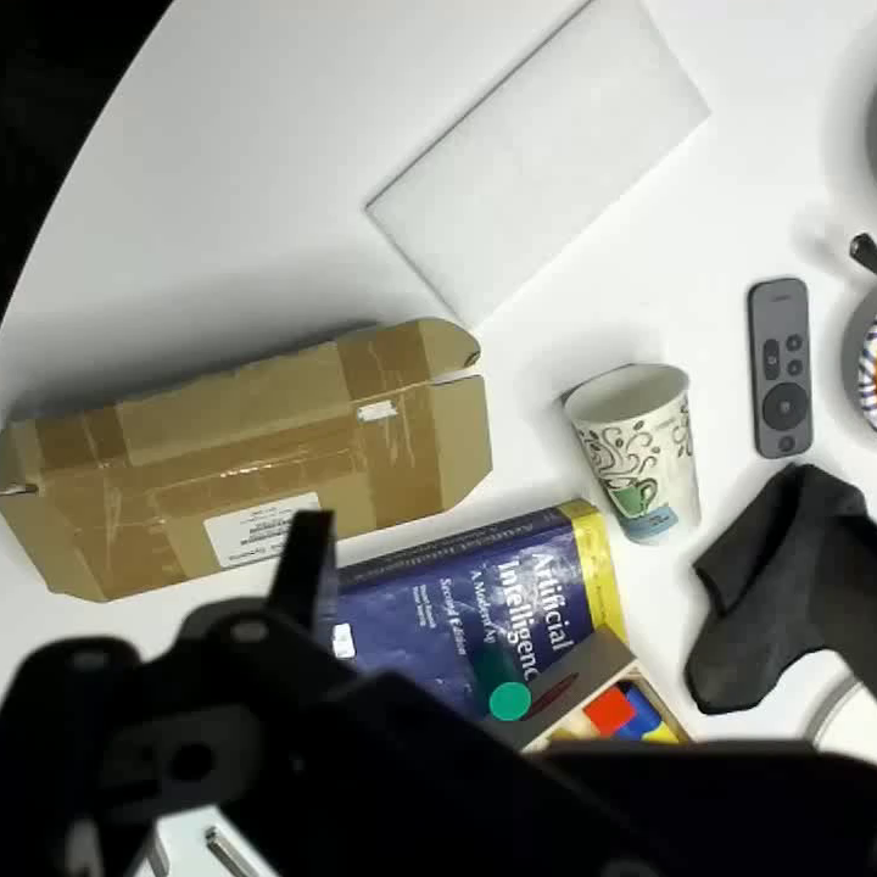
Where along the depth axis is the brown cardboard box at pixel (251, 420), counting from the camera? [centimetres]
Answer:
Looks like 54.6 cm.
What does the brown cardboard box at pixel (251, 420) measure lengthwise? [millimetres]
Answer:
Around 314 mm, longest side.
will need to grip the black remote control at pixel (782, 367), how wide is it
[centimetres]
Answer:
About 4.7 cm across.
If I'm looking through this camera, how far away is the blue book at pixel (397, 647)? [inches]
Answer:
Somewhere near 26.0 in.
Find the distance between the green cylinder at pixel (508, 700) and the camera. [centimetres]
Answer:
Estimated at 63.9 cm.
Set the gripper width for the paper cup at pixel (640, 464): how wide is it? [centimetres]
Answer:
I'd say 7.3 cm.
